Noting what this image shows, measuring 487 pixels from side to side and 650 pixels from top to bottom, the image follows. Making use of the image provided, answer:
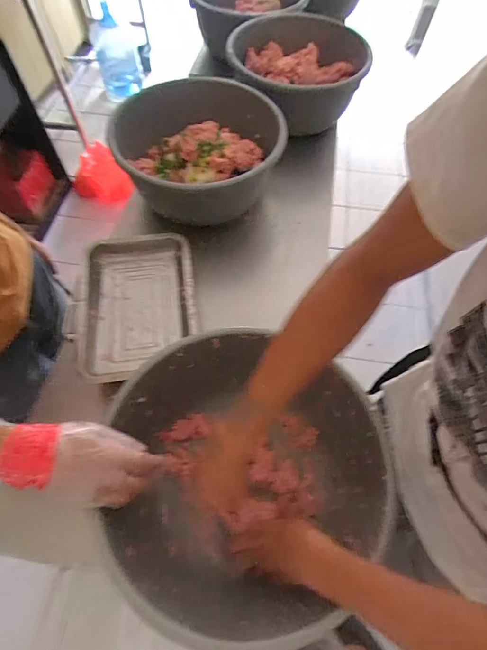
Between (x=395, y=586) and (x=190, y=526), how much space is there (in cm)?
30.3

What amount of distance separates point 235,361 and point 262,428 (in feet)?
0.41

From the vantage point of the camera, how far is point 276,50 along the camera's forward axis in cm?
109.5

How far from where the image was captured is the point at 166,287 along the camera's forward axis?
29.31 inches

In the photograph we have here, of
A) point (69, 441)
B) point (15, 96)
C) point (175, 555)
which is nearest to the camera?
point (69, 441)

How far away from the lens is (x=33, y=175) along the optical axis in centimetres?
171.9

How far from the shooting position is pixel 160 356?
0.53 meters

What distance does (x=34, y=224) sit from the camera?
1836 mm

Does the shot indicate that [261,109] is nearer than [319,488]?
No

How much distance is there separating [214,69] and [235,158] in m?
0.71

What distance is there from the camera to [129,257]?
0.75m

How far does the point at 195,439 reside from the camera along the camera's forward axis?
0.61m

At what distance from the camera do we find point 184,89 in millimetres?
816

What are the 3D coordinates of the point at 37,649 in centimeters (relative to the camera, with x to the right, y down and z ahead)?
(-61.4, 96.6, 109.8)

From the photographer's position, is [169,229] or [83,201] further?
[83,201]

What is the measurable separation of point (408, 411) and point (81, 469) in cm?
43.2

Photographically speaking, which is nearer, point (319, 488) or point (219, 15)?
point (319, 488)

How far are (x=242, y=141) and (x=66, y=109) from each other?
5.223 feet

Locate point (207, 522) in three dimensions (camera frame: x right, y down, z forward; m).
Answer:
(-0.055, 0.297, 0.556)

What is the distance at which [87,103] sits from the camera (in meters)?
2.19

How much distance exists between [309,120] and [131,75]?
188.8 centimetres

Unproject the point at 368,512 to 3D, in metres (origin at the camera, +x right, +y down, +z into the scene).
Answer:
(0.184, 0.275, 0.541)

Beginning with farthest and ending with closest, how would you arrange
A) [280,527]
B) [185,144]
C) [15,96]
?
1. [15,96]
2. [185,144]
3. [280,527]
